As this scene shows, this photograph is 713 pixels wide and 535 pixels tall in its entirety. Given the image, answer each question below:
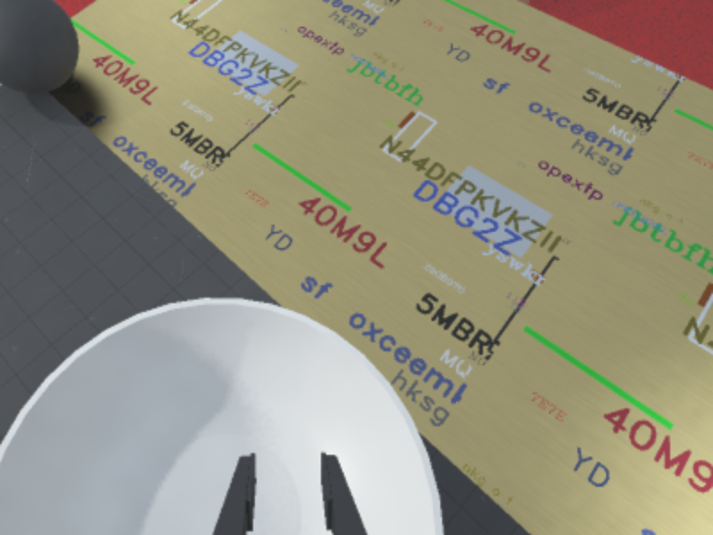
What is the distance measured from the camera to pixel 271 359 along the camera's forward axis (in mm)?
254

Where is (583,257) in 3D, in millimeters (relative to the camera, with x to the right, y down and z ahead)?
(129, -6, 328)

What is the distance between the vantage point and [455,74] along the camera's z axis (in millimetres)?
386

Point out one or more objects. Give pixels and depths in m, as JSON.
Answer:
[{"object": "ball", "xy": [24, 40], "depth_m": 0.296}, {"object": "bowl", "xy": [175, 441], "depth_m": 0.252}]

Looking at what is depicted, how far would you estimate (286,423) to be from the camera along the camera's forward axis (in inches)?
10.21

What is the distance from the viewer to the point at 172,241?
30.5 centimetres

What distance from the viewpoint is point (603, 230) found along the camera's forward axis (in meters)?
0.338

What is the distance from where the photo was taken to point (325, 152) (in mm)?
345

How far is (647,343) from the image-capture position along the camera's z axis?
308 mm

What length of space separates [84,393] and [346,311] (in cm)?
14.3

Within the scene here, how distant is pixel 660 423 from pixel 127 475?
266mm

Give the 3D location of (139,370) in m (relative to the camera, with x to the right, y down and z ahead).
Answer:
(-0.106, 0.050, 0.241)

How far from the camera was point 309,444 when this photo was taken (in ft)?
0.840

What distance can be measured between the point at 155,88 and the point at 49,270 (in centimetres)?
15.3
